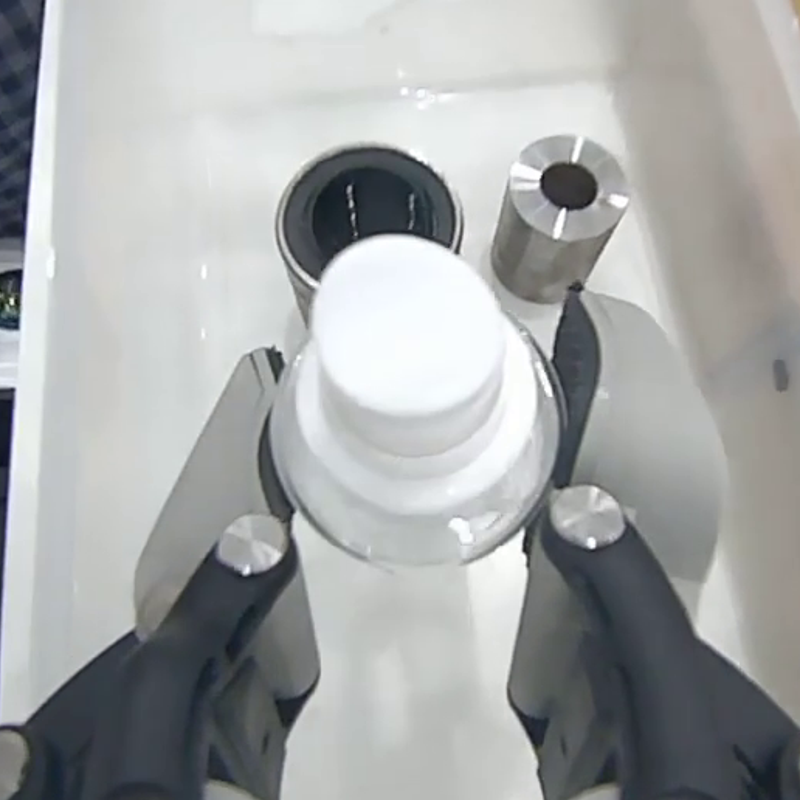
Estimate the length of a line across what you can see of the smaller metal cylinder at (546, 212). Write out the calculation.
Physical size ≈ 3.5 cm
Opposite edges: (505, 189), (603, 245)
Size in pixels = sqrt((603 - 505)^2 + (245 - 189)^2) = 113 px
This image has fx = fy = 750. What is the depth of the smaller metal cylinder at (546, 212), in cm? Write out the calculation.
Depth = focal length * physical size / size in pixels = 750 * 3.5 / 113 = 23.2 cm
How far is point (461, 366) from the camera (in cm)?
8.3
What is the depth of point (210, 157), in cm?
29.2
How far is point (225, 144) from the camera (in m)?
0.294
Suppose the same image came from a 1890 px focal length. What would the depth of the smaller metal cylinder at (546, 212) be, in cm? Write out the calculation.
Depth = focal length * physical size / size in pixels = 1890 * 3.5 / 113 = 58.5 cm
